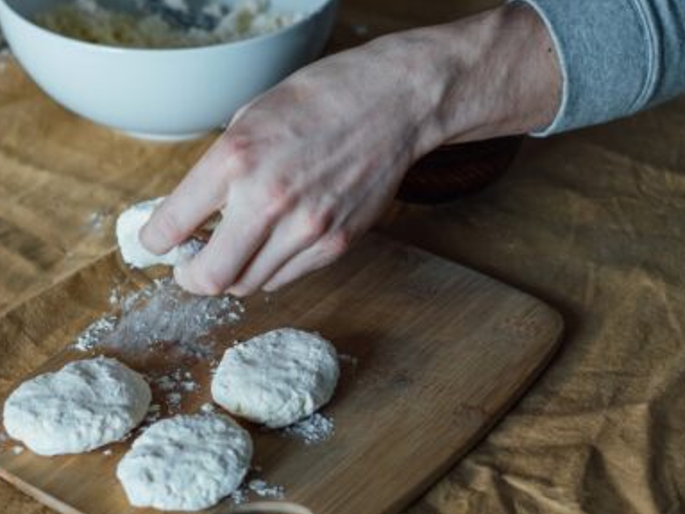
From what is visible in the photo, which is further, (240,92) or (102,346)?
(240,92)

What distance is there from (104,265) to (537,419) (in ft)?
1.33

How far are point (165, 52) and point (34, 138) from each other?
0.23 m

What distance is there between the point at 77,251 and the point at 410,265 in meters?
0.31

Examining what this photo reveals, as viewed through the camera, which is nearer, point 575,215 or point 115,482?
point 115,482

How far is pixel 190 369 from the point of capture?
0.92 m

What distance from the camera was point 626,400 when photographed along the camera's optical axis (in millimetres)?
928

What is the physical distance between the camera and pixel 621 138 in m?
1.26

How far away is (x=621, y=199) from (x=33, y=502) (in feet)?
2.12

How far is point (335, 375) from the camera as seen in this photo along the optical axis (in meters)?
0.89

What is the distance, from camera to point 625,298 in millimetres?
1041

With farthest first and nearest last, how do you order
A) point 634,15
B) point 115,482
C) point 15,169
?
point 15,169, point 634,15, point 115,482

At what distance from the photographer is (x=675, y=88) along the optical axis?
1.05m

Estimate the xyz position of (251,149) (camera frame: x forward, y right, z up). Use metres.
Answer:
(0.87, -0.07, 0.08)

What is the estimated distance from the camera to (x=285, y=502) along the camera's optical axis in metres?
0.81

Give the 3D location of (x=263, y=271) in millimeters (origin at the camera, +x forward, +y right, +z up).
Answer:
(906, -61, -11)

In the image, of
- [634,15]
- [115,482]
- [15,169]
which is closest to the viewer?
[115,482]

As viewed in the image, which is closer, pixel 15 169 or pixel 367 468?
pixel 367 468

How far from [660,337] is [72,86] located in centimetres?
59

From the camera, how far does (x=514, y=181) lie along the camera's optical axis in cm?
119

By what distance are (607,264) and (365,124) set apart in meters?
0.30

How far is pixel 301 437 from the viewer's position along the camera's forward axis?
0.86 meters

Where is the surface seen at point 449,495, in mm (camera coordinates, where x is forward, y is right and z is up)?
(837, 75, -167)
